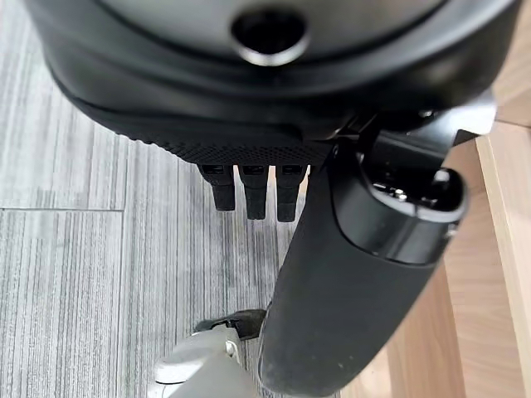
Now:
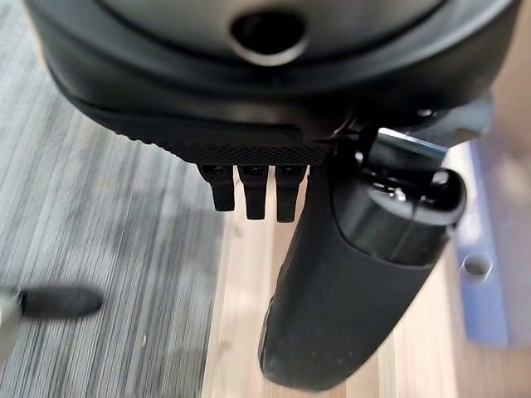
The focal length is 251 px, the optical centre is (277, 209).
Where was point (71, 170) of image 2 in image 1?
[216, 230]
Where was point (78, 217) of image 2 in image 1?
[229, 263]
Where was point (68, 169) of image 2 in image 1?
[214, 229]
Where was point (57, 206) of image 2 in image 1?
[215, 258]
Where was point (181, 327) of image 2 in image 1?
hidden
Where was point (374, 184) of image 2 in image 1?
on the gripper
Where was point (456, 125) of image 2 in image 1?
on the gripper
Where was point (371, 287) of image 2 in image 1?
on the gripper
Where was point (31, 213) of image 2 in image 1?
[201, 267]
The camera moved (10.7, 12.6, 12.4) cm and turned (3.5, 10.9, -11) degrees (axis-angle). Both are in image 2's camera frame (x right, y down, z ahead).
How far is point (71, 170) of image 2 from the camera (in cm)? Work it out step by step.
Same point in image 1: (216, 230)
Lens distortion: small
Without the rotation = (216, 230) rotated by (-3.5, -10.9, 11) degrees = (157, 230)
Parallax in x = 157 - 71 = 86 px
Pixels from centre = 157 - 277 = -120 px
Depth = (focal length · move right - pixels from centre · move ahead) / parallax = (251 · 10.7 - (-120) · 12.4) / 86 = (2685.7 - (-1488)) / 86 = 4173.7 / 86 = 48.5 cm
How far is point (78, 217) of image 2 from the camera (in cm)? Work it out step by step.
Same point in image 1: (229, 263)
Lens distortion: small
Without the rotation = (229, 263) rotated by (-3.5, -10.9, 11) degrees = (164, 267)
Parallax in x = 164 - 78 = 86 px
Pixels from centre = 164 - 277 = -113 px
Depth = (focal length · move right - pixels from centre · move ahead) / parallax = (251 · 10.7 - (-113) · 12.4) / 86 = (2685.7 - (-1401.2)) / 86 = 4086.9 / 86 = 47.5 cm
